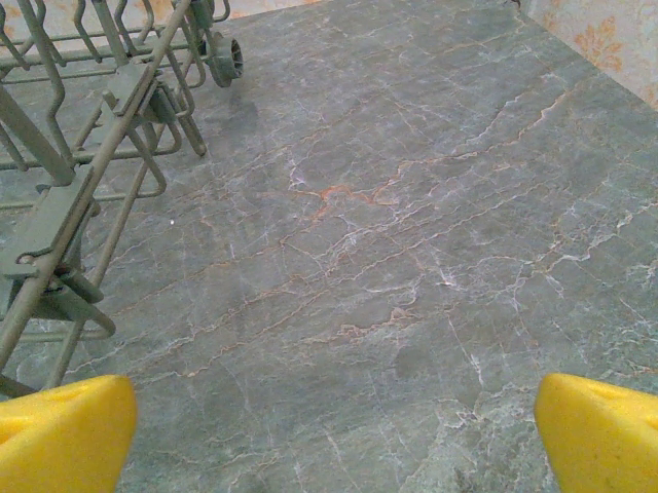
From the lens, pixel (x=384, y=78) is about 29.2 cm away.
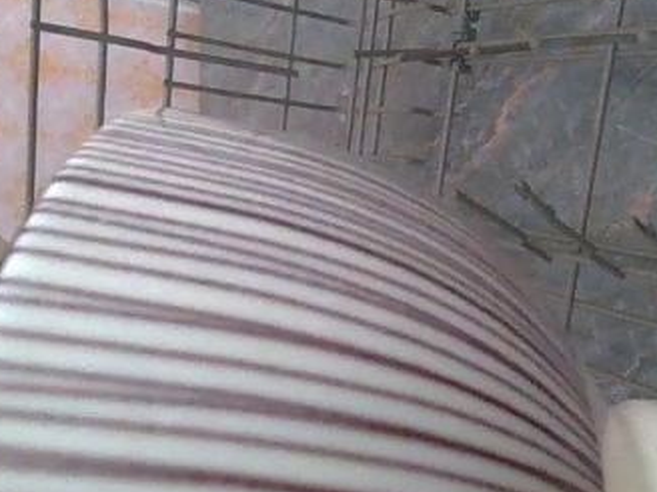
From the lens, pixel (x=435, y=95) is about 52.1 cm away.
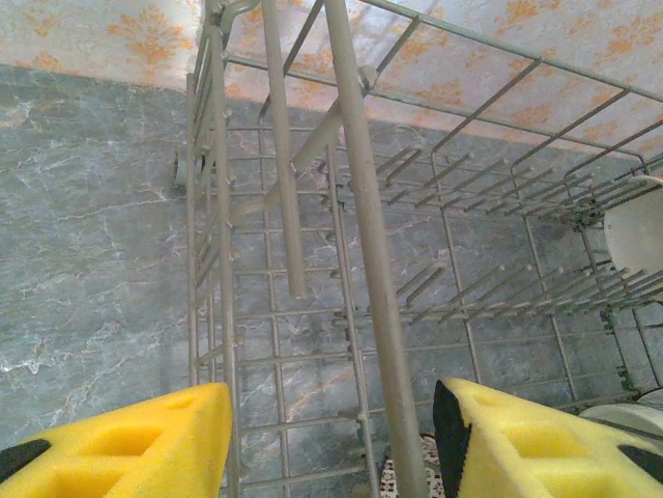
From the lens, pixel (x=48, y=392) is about 23.8 cm away.
